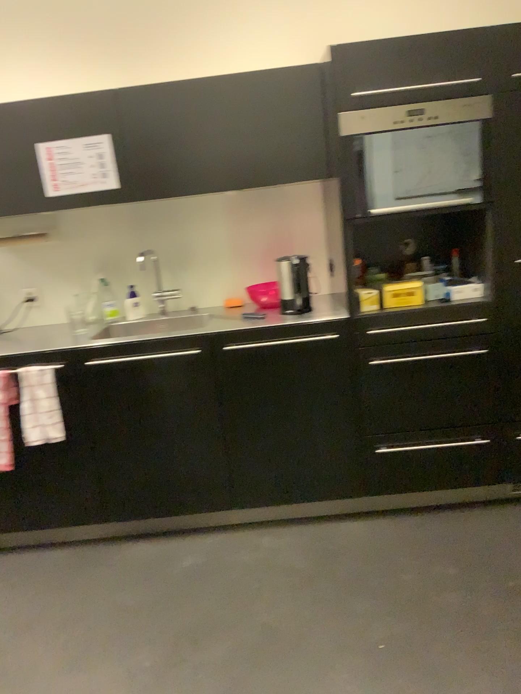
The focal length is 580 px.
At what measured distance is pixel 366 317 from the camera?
2.30m

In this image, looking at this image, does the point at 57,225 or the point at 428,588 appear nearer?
the point at 428,588

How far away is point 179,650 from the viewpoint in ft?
6.08

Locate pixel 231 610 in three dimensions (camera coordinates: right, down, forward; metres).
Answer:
(-0.10, 0.94, 2.01)

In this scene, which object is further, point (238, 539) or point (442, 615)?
point (238, 539)

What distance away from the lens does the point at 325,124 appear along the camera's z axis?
7.00 feet

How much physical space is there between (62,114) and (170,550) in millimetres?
1843

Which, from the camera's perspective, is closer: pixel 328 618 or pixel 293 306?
pixel 328 618

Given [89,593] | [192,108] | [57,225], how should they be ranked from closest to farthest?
[89,593] < [192,108] < [57,225]

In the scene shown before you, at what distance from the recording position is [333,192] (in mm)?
2424

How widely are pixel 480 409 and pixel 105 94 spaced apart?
6.56 feet

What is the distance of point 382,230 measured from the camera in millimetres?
2711

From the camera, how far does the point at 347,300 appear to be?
7.94ft

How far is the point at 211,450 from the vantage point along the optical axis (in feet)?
7.92

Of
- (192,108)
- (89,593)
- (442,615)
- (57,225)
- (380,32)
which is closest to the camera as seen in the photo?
(442,615)

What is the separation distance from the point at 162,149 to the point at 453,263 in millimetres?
1299

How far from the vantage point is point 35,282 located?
2877 mm

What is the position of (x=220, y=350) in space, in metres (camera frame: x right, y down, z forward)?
(-0.16, 0.04, 2.31)

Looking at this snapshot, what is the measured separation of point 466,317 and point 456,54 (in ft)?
3.16

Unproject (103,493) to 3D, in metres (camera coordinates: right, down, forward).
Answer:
(-0.66, 0.66, 2.46)

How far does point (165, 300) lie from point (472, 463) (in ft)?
5.23

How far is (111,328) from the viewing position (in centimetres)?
252

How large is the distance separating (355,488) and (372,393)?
436 mm
